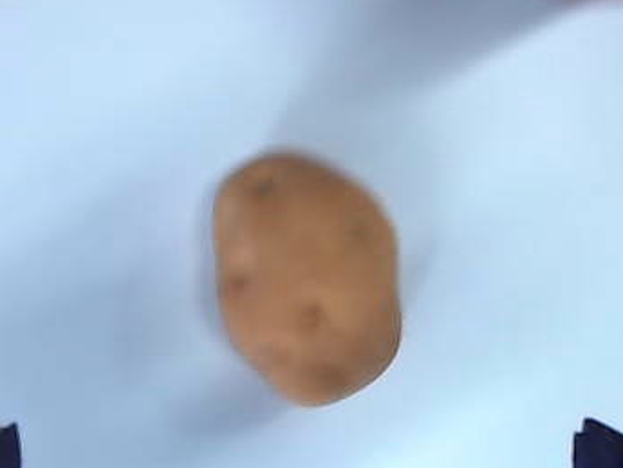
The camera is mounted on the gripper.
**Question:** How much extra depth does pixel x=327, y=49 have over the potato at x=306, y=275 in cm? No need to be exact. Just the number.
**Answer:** 8

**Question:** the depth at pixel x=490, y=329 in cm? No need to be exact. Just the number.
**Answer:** 32

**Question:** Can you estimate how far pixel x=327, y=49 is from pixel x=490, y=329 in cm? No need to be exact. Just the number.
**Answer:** 13

